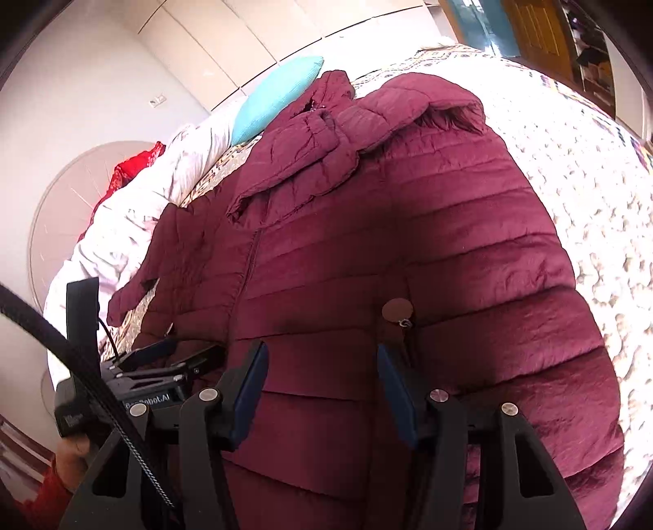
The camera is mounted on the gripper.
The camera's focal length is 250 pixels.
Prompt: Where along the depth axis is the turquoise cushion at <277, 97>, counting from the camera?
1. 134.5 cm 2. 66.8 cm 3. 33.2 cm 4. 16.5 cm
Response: 2

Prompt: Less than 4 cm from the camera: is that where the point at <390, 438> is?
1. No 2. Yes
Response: 1

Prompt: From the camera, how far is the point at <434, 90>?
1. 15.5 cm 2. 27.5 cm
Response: 1

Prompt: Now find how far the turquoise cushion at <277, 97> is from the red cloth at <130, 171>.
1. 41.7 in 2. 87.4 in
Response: 1

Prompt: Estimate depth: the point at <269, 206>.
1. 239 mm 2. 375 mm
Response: 1

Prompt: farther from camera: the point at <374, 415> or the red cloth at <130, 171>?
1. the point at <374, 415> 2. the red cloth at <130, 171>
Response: 2

